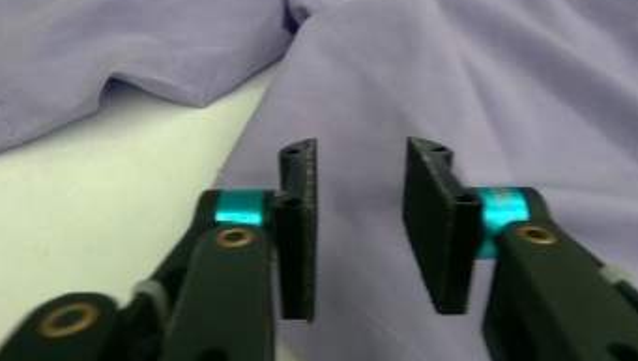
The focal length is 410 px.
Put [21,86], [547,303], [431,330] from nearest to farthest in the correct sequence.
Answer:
[547,303]
[431,330]
[21,86]

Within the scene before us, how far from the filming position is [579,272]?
0.061 m

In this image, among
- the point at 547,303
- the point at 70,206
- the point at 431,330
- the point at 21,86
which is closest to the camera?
the point at 547,303

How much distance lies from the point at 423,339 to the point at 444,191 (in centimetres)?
5.8

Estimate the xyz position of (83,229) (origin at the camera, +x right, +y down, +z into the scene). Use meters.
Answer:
(-0.076, 0.016, 0.132)

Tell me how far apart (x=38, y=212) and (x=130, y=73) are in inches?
2.30

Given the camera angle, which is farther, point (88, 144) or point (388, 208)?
point (88, 144)

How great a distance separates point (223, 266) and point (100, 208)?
9.1cm

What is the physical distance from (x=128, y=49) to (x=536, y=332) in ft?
0.556

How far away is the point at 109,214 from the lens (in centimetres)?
13.5

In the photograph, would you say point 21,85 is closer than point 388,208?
No

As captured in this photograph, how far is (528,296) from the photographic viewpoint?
0.060 m

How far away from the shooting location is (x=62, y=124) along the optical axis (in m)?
0.152

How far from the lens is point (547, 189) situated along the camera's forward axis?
15.0 cm

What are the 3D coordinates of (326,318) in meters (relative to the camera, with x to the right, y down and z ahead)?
(0.002, 0.042, 0.122)

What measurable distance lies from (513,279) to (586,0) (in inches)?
7.98

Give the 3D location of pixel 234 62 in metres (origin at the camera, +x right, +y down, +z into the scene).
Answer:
(-0.035, -0.049, 0.171)

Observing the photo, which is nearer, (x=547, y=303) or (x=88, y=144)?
(x=547, y=303)

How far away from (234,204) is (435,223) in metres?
0.042

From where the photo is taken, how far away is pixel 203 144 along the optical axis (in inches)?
5.92

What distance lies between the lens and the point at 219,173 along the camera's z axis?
141 mm

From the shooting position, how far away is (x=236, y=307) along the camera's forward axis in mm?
56

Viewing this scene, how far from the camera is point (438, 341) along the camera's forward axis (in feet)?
0.375
